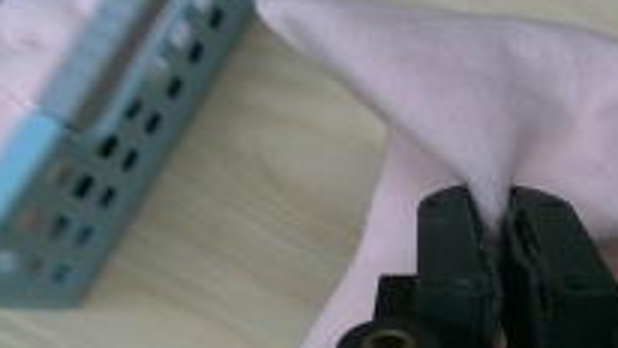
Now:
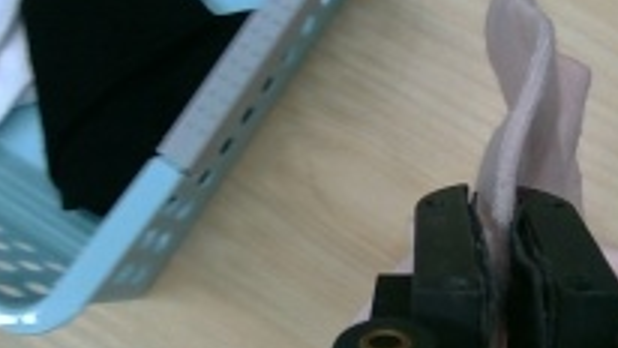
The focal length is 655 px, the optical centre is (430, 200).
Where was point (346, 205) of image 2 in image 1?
[300, 183]
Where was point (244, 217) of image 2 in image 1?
[187, 208]
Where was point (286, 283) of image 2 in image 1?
[238, 277]
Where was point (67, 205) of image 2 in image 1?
out of view
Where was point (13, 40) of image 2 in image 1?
out of view
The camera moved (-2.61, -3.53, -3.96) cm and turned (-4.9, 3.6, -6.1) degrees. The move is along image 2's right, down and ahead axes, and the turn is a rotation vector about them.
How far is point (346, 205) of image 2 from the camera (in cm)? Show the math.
In image 1: (300, 183)
Lens distortion: small
Corrected for the turn = (300, 183) rotated by (4.9, -3.6, 6.1) degrees = (261, 110)
Parallax in y = 110 - 205 = -95 px
Pixels from centre = 110 - 200 = -90 px
Depth = (focal length × move down - pixels from centre × move ahead) / parallax = (655 × (-3.53) - (-90) × (-3.96)) / (-95) = (-2312.15 - 356.4) / (-95) = -2668.55 / (-95) = 28.1 cm
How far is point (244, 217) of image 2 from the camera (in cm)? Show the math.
In image 1: (187, 208)
Lens distortion: small
Corrected for the turn = (187, 208) rotated by (4.9, -3.6, 6.1) degrees = (141, 123)
Parallax in x = 141 - 244 = -103 px
Pixels from centre = 141 - 430 = -289 px
Depth = (focal length × move right - pixels from centre × move ahead) / parallax = (655 × (-2.61) - (-289) × (-3.96)) / (-103) = (-1709.55 - 1144.44) / (-103) = -2853.99 / (-103) = 27.7 cm
